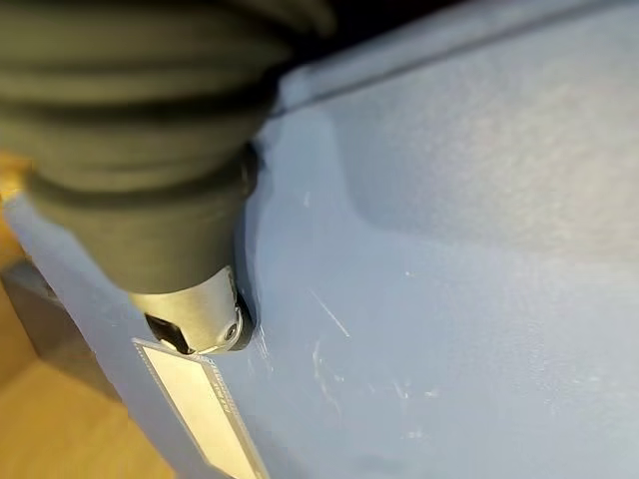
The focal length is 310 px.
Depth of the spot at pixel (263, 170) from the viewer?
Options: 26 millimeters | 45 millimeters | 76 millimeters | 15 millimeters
76 millimeters
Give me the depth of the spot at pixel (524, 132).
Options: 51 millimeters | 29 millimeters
51 millimeters
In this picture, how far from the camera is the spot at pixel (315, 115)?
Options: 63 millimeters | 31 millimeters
63 millimeters
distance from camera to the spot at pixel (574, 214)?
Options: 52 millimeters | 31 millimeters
52 millimeters
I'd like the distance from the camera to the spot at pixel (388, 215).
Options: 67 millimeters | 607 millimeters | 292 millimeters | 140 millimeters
67 millimeters
